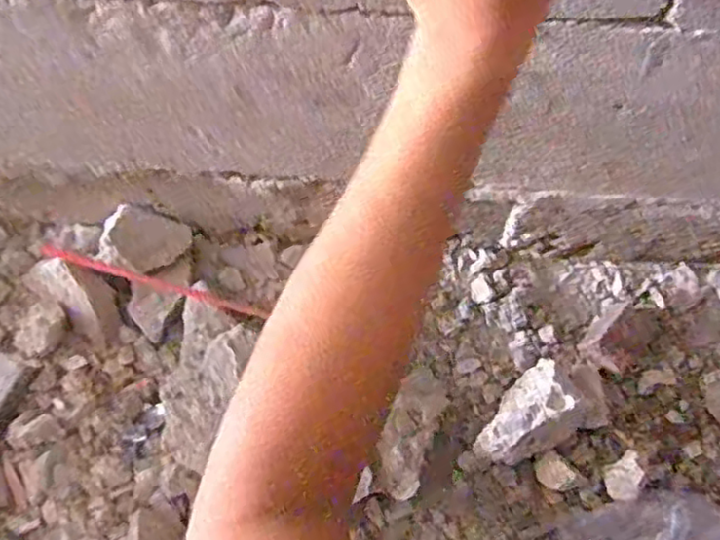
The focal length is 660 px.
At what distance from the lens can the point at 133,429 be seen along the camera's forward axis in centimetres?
66.5

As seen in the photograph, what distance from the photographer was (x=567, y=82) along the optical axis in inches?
16.84

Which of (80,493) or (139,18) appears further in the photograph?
(80,493)

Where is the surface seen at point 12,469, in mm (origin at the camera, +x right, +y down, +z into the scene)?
(-315, 185, 658)

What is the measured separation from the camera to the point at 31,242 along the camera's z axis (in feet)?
2.373

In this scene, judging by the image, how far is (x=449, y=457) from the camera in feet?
2.115

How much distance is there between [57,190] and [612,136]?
19.84 inches

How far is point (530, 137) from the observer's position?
1.618 feet

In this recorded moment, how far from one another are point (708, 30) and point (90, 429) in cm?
62.0

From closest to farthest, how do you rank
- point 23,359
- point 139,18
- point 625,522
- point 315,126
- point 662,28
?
point 662,28, point 139,18, point 315,126, point 625,522, point 23,359

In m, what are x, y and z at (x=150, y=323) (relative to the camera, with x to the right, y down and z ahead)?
(-0.204, 0.054, 0.698)

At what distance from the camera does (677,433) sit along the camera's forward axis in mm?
633

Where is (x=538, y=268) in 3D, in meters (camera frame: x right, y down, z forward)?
(0.199, -0.002, 0.711)

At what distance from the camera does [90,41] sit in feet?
1.486

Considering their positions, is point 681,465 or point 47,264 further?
point 47,264

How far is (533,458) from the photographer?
64.0 cm

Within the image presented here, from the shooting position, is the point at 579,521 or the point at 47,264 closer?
the point at 579,521

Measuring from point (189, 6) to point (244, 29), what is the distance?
3.2 centimetres

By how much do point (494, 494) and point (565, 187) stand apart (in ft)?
1.009

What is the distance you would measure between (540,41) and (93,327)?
51.6 centimetres

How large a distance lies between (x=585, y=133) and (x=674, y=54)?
0.326 feet

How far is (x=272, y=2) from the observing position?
0.398m

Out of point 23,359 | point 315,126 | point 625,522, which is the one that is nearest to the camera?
point 315,126
